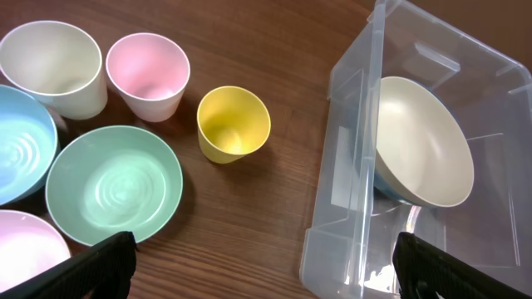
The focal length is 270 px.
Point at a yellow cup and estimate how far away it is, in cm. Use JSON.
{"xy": [233, 116], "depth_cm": 33.6}
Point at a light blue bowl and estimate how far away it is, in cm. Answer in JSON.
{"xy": [28, 132], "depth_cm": 28.6}
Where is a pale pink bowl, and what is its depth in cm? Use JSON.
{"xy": [34, 248], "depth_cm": 26.0}
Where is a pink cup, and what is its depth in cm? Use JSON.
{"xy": [148, 66], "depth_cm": 31.0}
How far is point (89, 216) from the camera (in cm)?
28.0
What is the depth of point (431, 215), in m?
0.433
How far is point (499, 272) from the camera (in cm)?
34.6
